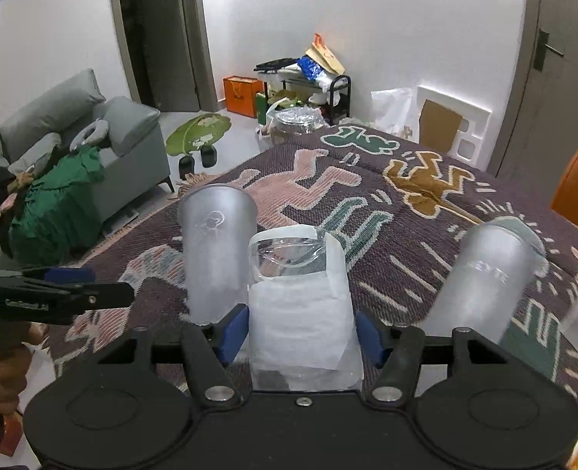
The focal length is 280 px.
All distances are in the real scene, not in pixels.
Query: distance between pixel <149, 388> and pixel <411, 190>? Roughly is fine. Spell it out.
Result: fifteen inches
Query: I'm trying to figure out if pixel <367, 120> or pixel <162, 128> is closer to the camera. Which?
Result: pixel <367, 120>
Query: If you measured from the camera, would pixel <367, 266> or pixel <411, 190> be closer?
Result: pixel <367, 266>
Query: What's the distance from my viewpoint to pixel <179, 318>? Roughly is fine. Spell it out.
Result: ten inches
Query: Camera distance of pixel <89, 237>? Roughly is fine. Spell it out.
Result: fifty-one inches
Query: Pixel <149, 388> is how far from the camera? Roughly is fine. Spell it out.
Result: two inches
Query: How far is pixel <162, 128> away from pixel <367, 120>? Roughly is fine. Spell it out.
Result: seventy-nine inches
